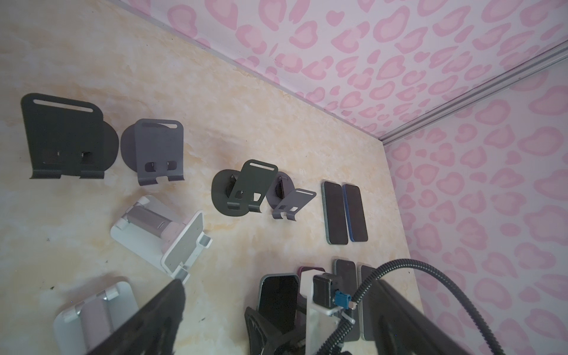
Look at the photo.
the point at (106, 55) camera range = 31.3 cm
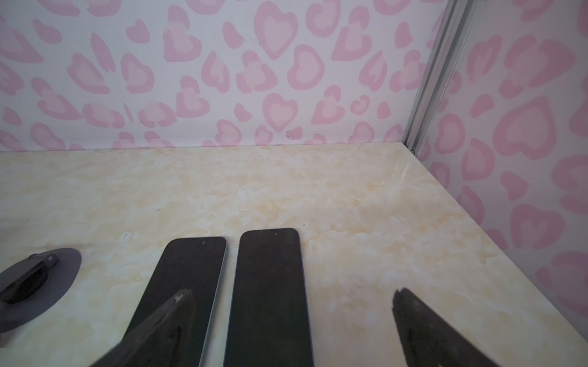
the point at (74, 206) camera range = 29.9 cm
